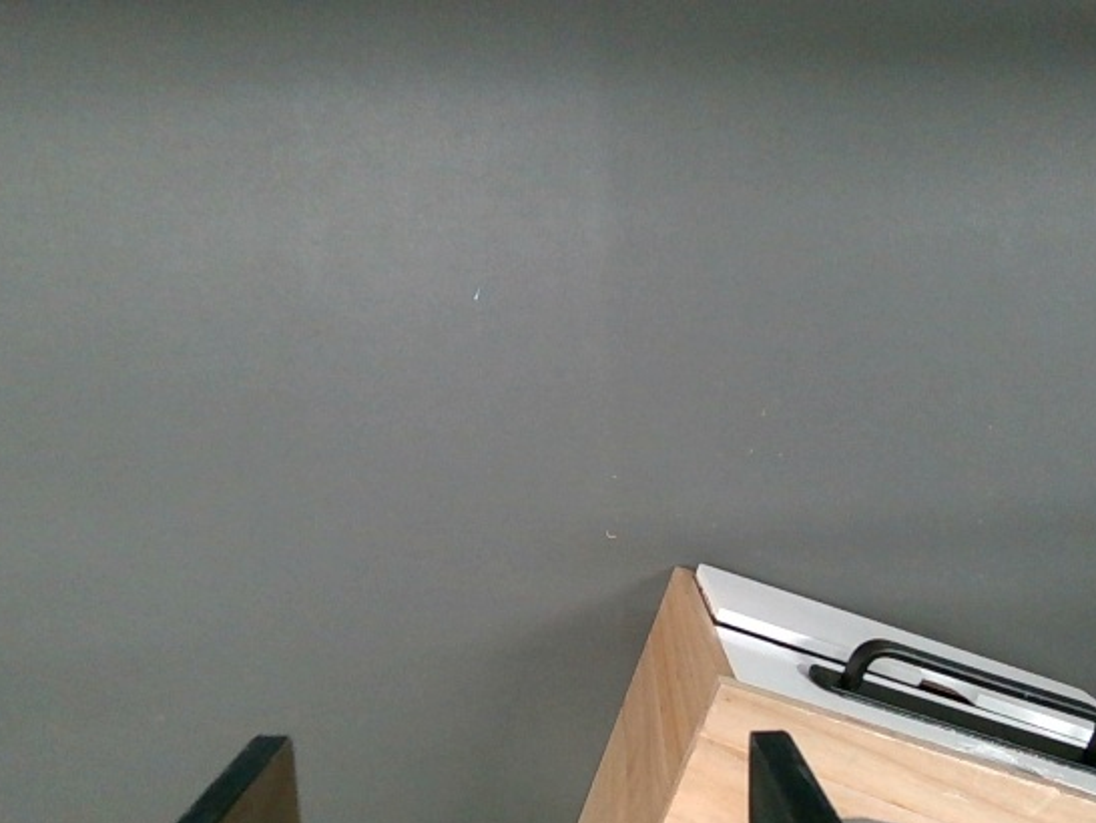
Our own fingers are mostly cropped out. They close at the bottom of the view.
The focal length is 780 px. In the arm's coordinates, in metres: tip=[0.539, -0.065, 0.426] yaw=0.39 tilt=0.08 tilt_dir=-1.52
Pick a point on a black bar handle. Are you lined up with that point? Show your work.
Black bar handle: pixel (874, 651)
Spot straight below the gripper: (576, 479)
Offset right in the picture ≈ 0.172 m
Offset up in the picture ≈ -0.078 m
Picture right, in the arm's axes = (cos(yaw), sin(yaw)) = (cos(0.39), sin(0.39)) = (0.925, 0.380)
Picture up, in the arm's axes = (-sin(yaw), cos(yaw)) = (-0.380, 0.925)
Move = offset right × picture right + offset up × picture up = 0.172 × (0.925, 0.380) + (-0.078) × (-0.380, 0.925) = (0.189, -0.007) m
Goal = tip + move = (0.539, -0.065) + (0.189, -0.007) = (0.728, -0.072) m
Distance to move = √(0.189² + (-0.007)²) = 0.189 m
Lined up (within 0.02 m)? 0.189 ≥ 0.02, so no
